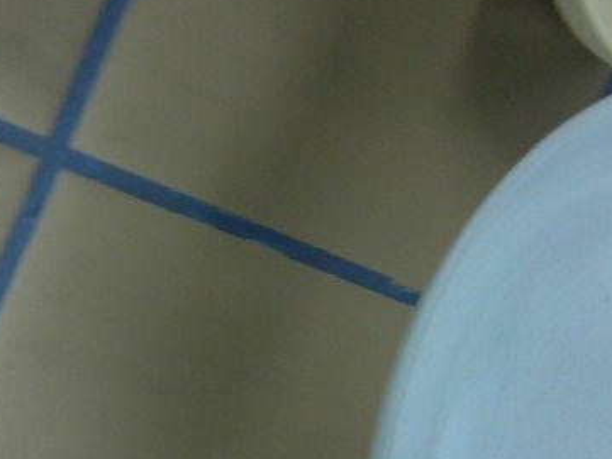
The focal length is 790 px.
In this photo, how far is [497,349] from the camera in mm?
191

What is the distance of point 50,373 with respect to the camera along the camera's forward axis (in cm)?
37.2

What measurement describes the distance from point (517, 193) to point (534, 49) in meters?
0.23

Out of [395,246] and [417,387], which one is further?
[395,246]

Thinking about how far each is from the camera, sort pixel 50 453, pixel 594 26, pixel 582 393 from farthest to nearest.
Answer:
pixel 50 453, pixel 594 26, pixel 582 393

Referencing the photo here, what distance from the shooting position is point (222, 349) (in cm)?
38.8

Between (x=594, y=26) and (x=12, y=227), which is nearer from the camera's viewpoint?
(x=594, y=26)

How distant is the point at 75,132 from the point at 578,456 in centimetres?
24.6

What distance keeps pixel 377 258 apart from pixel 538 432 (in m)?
0.20

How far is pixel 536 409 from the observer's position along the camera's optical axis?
0.20 meters

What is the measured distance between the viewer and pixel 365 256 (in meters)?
0.39

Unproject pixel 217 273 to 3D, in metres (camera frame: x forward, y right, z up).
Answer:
(0.377, -0.042, -0.021)

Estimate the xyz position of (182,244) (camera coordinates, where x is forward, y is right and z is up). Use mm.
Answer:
(369, -57, -7)

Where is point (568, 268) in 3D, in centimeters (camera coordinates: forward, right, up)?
(19.3, 6.4, -1.0)

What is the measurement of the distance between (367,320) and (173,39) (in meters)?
0.17

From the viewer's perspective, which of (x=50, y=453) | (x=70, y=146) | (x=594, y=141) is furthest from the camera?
(x=50, y=453)

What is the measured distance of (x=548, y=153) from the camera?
17.2cm

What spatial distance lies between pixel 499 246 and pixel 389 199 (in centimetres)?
20.9

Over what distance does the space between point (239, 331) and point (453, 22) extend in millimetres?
178

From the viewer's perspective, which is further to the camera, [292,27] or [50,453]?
[50,453]

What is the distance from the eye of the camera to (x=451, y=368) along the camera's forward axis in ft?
0.61

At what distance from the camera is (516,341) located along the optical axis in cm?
19.2

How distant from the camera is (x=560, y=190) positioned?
0.18m
